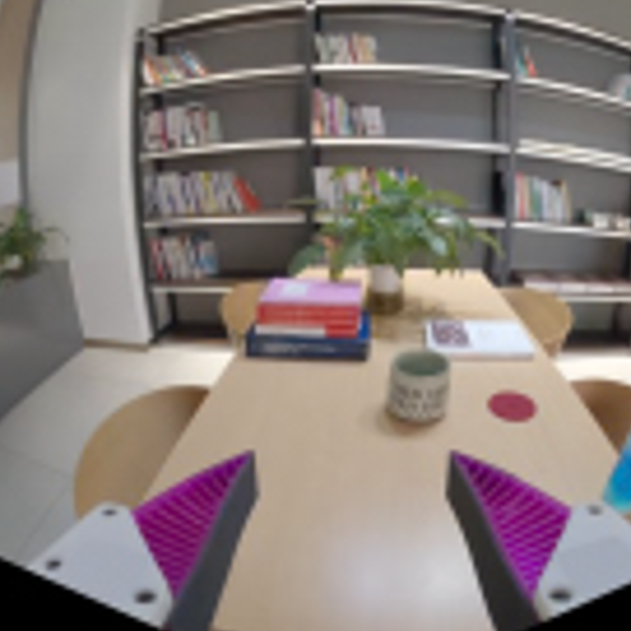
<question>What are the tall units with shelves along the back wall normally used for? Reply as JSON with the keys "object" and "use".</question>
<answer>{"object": "bookshelf", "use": "storing and displaying books"}</answer>
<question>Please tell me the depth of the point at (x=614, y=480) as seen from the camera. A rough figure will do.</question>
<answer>0.4m</answer>
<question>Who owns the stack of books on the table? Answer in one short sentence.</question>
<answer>I can't tell from the photo who owns those books.</answer>
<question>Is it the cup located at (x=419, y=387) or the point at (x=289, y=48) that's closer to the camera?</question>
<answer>the cup located at (x=419, y=387)</answer>
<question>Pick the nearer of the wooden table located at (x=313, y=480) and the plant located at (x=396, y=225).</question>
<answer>the wooden table</answer>
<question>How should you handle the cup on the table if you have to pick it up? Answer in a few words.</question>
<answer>Grip gently and keep it upright.</answer>
